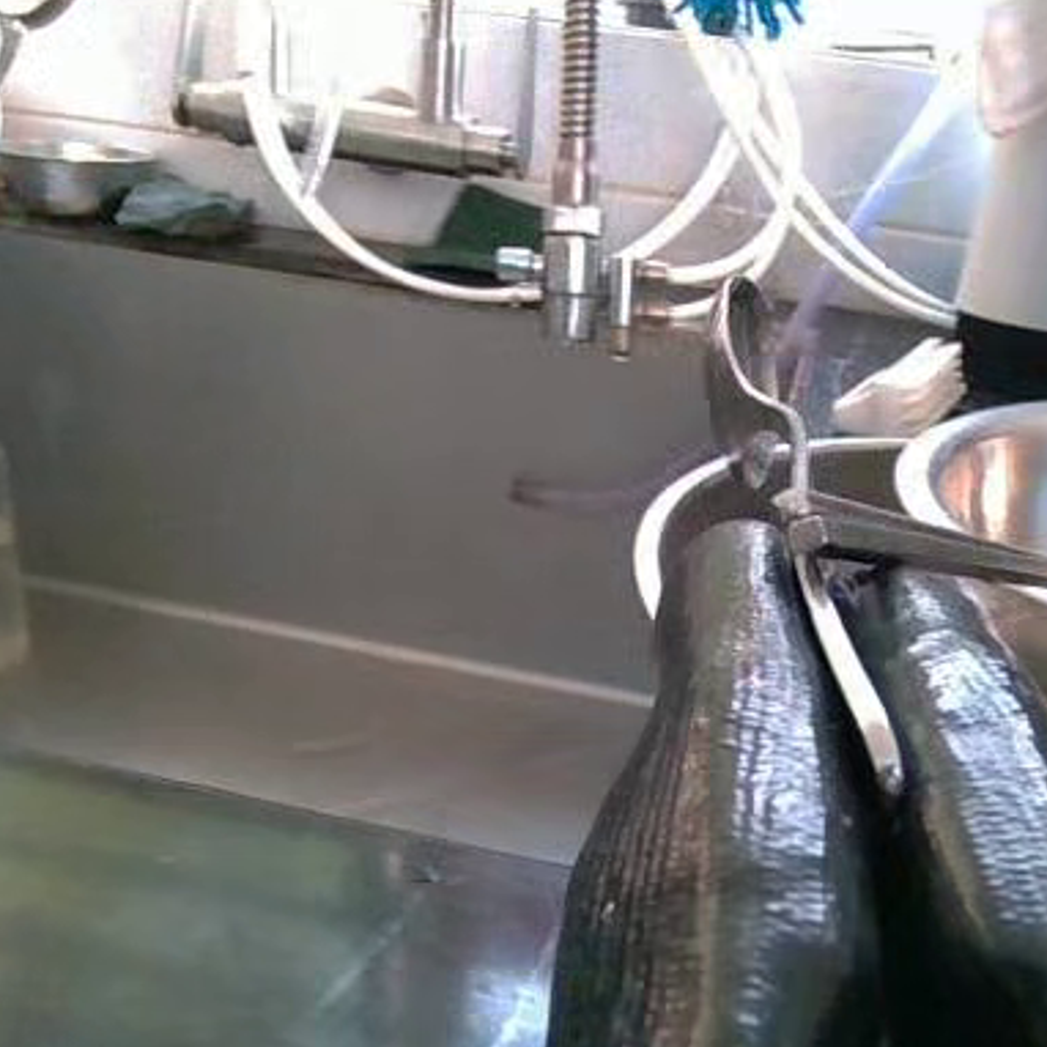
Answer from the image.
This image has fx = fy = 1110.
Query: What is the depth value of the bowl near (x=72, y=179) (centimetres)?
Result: 57.5 cm
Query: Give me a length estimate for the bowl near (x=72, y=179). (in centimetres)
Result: 8.1 cm
